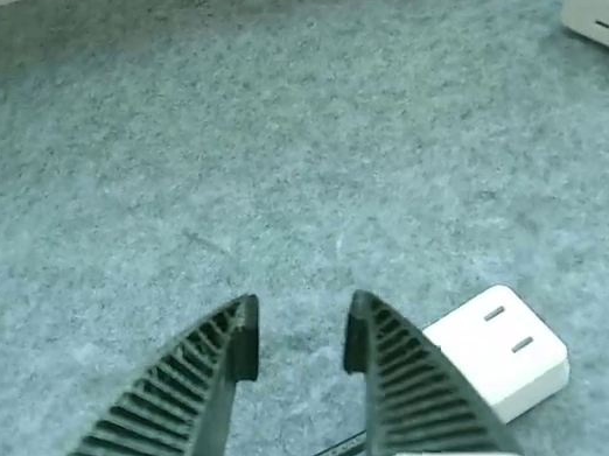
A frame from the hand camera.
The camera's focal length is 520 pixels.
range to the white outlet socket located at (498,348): 0.148 m
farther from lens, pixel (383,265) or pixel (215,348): Pixel (383,265)
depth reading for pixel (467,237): 0.191 m
